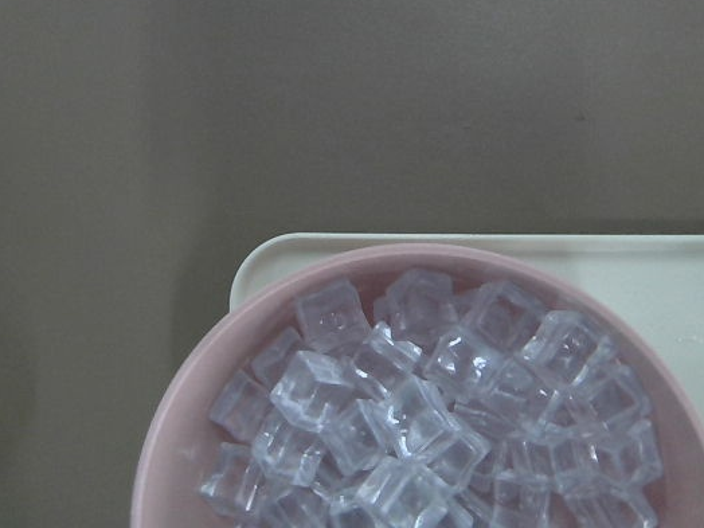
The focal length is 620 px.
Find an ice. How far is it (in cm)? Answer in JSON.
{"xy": [331, 316], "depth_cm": 24.9}
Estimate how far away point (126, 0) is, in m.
0.333
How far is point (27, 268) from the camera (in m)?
0.334
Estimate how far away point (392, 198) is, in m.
0.314
